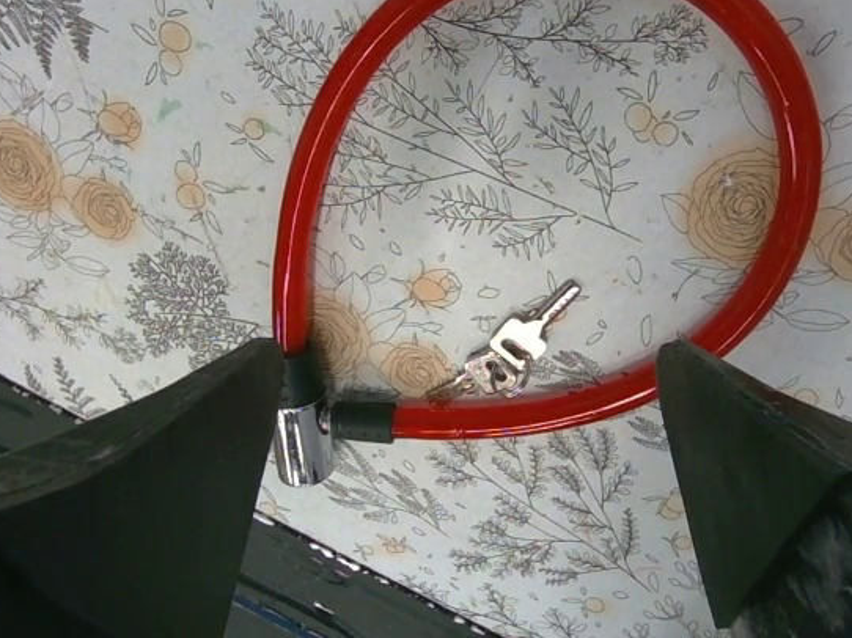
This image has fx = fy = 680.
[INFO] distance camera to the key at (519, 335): 26.4 cm.
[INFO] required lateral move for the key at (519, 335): Right.
